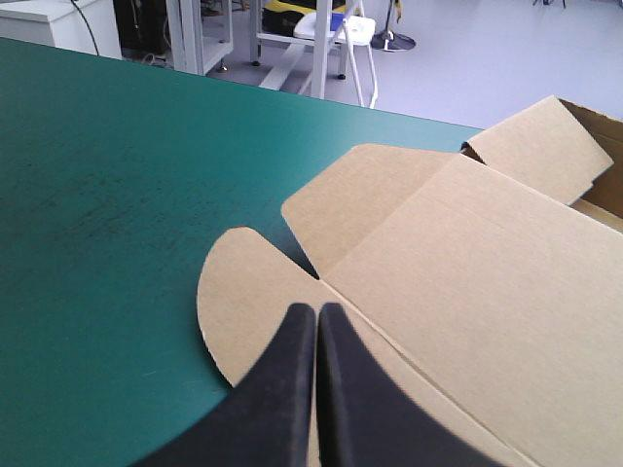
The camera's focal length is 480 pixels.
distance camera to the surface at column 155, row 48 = 226.5 centimeters
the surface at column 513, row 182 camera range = 41.0 centimeters
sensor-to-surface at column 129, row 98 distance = 71.2 centimeters
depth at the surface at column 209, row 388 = 33.9 centimeters
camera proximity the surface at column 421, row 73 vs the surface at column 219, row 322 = the surface at column 219, row 322
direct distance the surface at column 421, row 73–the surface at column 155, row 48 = 129.2 centimeters
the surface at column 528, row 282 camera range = 35.1 centimeters
